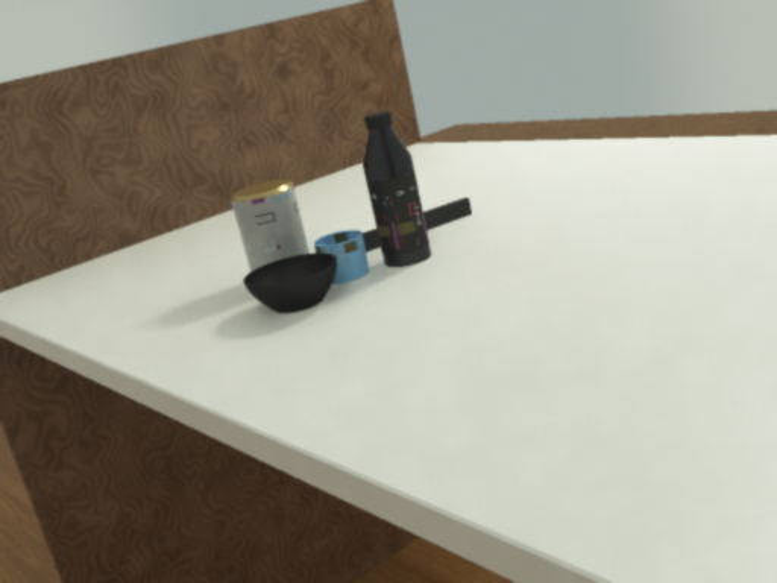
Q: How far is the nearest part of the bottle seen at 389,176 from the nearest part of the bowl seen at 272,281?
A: 2.7 inches
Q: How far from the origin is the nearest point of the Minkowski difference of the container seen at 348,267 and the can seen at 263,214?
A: 1.0 inches
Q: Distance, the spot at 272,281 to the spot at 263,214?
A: 3.2 inches
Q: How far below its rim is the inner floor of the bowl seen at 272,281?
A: 1.3 inches
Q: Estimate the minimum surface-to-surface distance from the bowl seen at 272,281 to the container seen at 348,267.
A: 0.2 inches
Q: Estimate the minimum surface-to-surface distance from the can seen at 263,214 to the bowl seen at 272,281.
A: 1.2 inches
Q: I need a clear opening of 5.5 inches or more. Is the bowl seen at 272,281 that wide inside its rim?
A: No
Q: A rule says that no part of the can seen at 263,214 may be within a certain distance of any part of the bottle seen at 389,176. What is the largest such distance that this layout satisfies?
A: 3.4 inches
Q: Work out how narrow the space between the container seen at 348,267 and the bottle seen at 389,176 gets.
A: 0.7 inches
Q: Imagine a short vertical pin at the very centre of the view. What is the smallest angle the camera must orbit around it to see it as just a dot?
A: 72°
